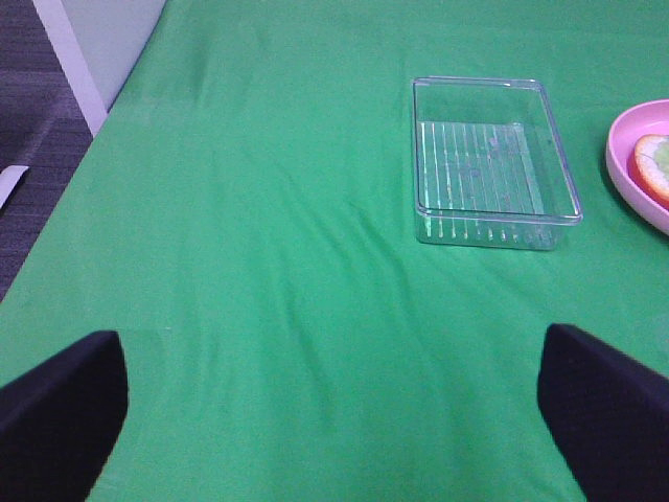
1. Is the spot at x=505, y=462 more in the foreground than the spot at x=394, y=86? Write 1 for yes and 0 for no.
1
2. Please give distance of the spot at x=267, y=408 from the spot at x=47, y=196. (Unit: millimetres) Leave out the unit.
1318
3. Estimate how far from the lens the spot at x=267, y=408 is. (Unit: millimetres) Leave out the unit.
363
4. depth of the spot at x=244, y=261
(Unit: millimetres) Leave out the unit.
444
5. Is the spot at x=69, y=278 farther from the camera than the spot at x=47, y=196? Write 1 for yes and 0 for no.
0
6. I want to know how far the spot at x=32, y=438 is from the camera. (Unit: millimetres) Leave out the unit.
85
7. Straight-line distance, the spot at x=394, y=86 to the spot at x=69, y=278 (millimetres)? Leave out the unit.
402
